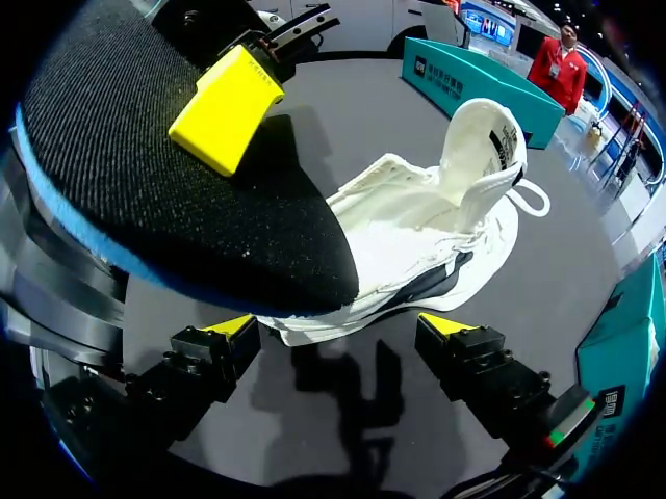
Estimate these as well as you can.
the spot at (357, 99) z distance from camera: 42 cm.
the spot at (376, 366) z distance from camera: 17 cm.
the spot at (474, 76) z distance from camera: 25 cm.
